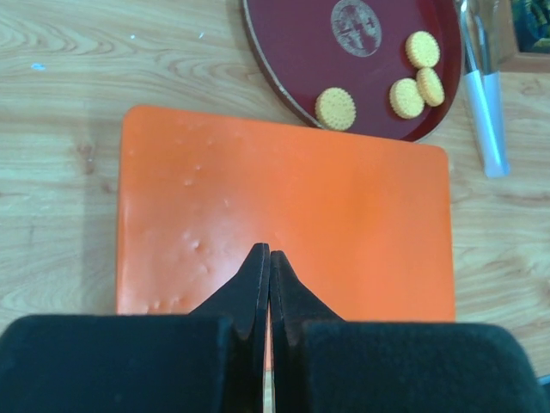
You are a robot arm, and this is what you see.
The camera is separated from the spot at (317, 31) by 0.41 m.
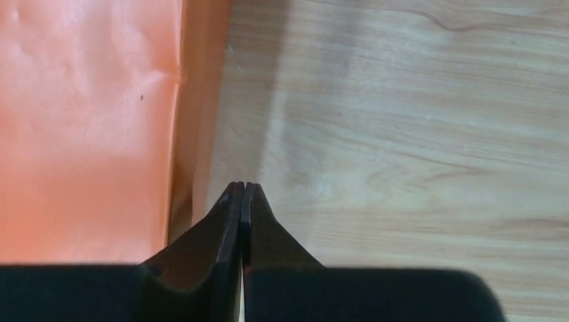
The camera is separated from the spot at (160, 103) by 0.14 m.
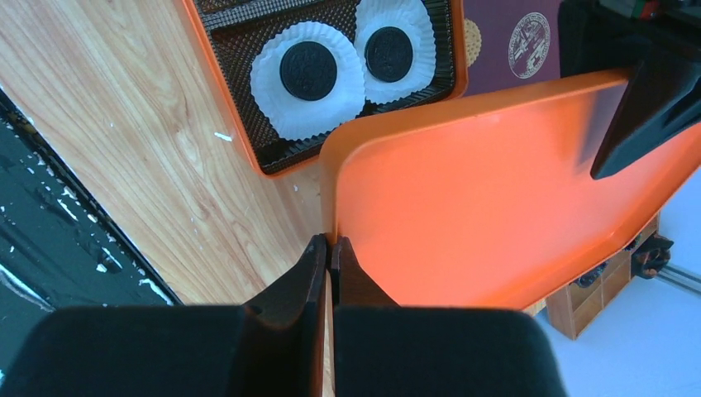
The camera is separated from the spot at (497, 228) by 0.21 m.
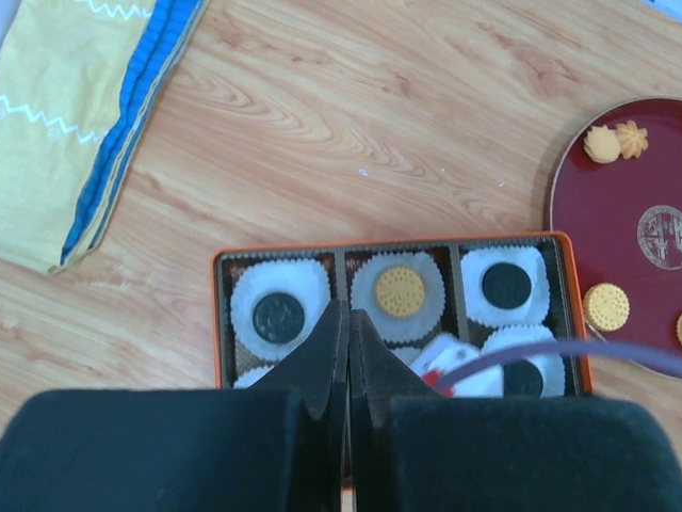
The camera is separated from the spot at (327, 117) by 0.47 m.
